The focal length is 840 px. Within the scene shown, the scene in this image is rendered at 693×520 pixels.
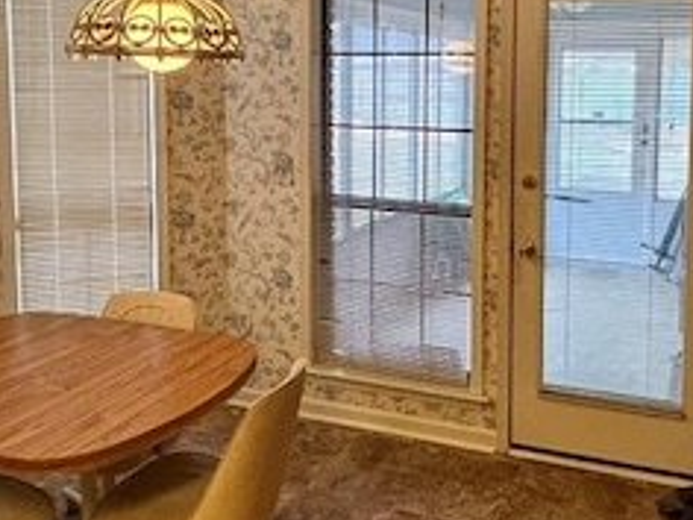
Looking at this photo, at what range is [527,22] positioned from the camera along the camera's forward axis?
3290 mm

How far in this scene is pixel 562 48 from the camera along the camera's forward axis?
326cm

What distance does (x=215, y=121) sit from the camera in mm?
4088

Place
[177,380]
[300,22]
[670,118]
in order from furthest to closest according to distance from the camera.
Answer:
[300,22] > [670,118] > [177,380]

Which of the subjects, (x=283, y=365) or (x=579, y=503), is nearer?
(x=579, y=503)

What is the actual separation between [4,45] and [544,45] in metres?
2.22

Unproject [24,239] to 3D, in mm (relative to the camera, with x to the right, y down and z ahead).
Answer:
(-1372, -102, 3791)

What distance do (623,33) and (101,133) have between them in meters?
2.31

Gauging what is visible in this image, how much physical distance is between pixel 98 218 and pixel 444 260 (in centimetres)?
158

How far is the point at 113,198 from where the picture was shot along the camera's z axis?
3942 millimetres

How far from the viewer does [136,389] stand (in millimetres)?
2441

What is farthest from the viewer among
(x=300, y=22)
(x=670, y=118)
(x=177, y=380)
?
(x=300, y=22)

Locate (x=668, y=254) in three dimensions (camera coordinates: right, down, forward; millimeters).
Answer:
(1271, -28, 3216)

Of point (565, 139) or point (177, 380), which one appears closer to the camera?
point (177, 380)

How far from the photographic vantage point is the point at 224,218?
4.21 metres

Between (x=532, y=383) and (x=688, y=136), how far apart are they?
1215 millimetres

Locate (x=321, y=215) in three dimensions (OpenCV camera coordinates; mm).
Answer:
(-102, -217, 3987)

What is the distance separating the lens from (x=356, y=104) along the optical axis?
3.79 meters

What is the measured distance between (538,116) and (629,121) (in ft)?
1.19

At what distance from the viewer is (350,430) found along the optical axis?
399 cm

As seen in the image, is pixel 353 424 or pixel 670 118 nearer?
pixel 670 118

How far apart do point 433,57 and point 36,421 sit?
217cm

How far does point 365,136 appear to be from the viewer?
3.80 metres
